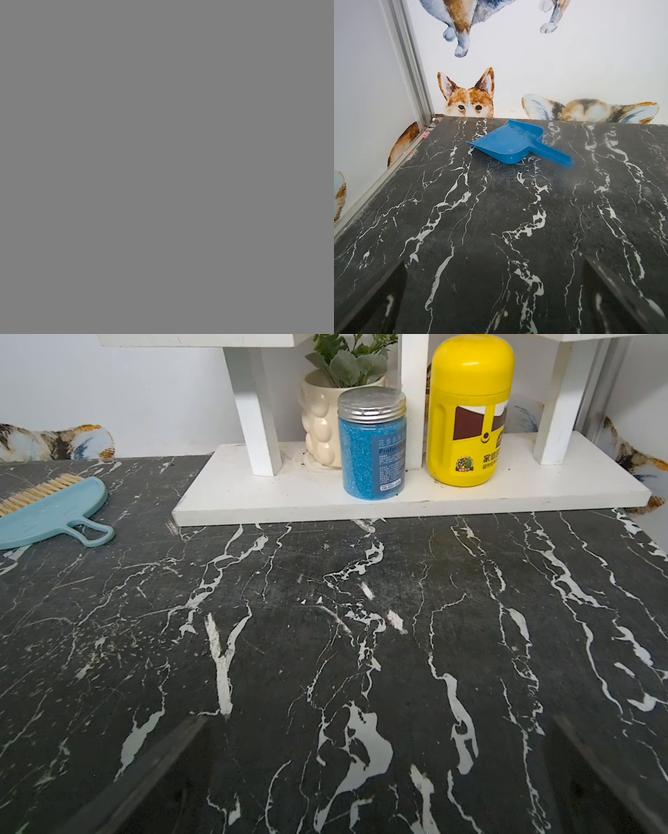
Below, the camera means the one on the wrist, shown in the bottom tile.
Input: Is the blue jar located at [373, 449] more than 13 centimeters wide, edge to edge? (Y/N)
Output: N
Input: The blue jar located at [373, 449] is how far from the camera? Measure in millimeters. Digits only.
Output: 313
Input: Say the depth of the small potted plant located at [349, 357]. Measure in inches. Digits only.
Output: 13.5
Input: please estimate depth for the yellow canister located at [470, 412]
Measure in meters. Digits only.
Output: 0.308
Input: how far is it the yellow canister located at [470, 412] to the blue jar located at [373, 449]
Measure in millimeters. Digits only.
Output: 90
